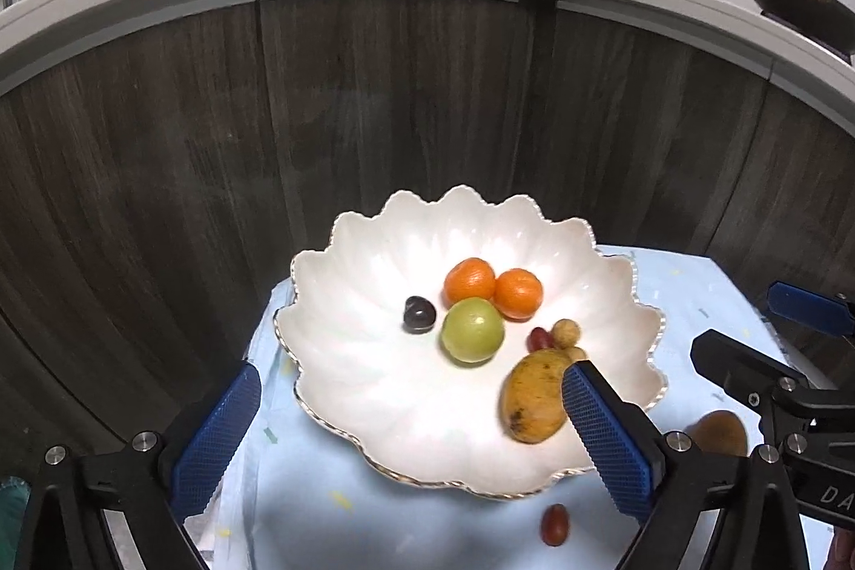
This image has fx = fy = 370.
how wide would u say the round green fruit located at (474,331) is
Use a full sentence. Width-wise, the round green fruit located at (474,331) comes in at 47 mm.
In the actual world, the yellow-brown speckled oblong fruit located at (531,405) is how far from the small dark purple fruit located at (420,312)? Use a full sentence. The distance separating the yellow-brown speckled oblong fruit located at (531,405) and the small dark purple fruit located at (420,312) is roughly 115 mm.
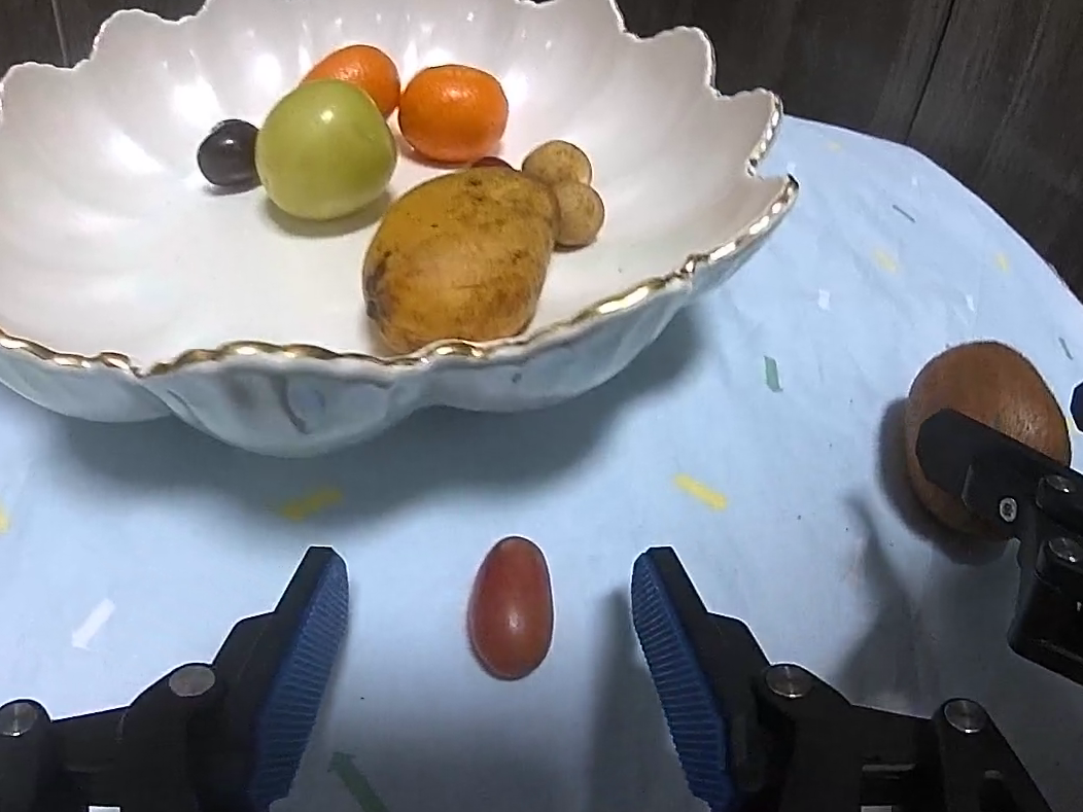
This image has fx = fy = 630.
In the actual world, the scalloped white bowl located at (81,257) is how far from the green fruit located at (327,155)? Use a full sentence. The distance separating the scalloped white bowl located at (81,257) and the green fruit located at (327,155) is roughly 94 mm.
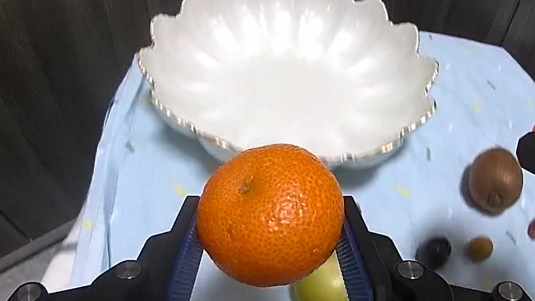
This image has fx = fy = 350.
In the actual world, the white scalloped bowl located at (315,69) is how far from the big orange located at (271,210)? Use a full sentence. The distance separating the white scalloped bowl located at (315,69) and the big orange located at (271,210) is roughly 314 mm.
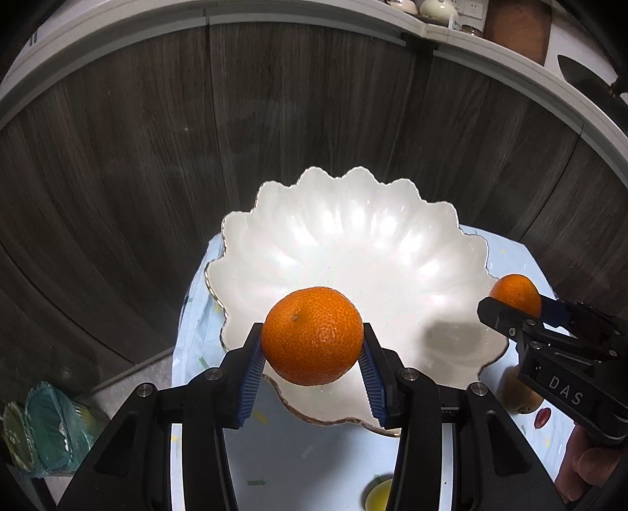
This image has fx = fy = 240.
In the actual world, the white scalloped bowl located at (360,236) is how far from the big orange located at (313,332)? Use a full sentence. The distance separating the white scalloped bowl located at (360,236) and the big orange located at (313,332) is roughly 220 mm.
